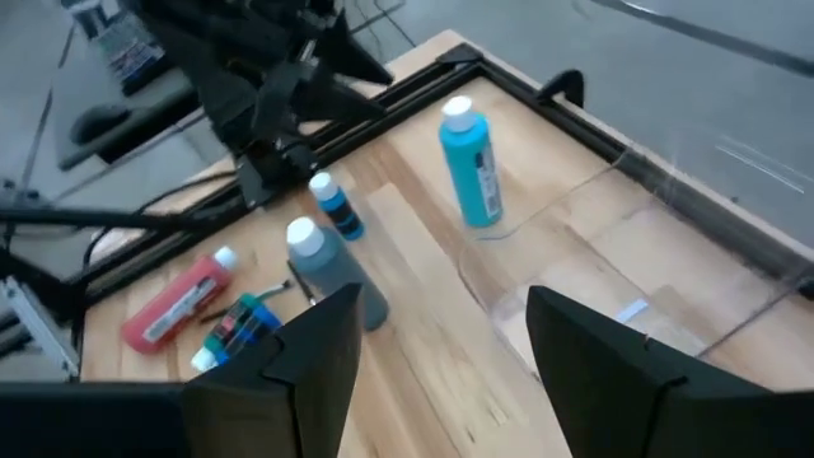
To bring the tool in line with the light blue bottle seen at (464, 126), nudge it right.
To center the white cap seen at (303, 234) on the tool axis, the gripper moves 0.10 meters left and 0.07 meters down.
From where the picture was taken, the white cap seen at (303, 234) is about 0.35 meters away.
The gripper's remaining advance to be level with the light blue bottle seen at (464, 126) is 0.31 meters.
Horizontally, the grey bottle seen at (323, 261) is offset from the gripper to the left.
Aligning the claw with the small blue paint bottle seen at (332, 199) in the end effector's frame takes 0.10 meters left and 0.08 meters down.
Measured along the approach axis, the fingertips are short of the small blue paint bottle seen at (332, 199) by 0.38 meters.
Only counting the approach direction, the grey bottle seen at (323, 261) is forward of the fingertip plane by 0.23 meters.
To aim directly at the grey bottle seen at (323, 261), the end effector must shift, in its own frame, down.
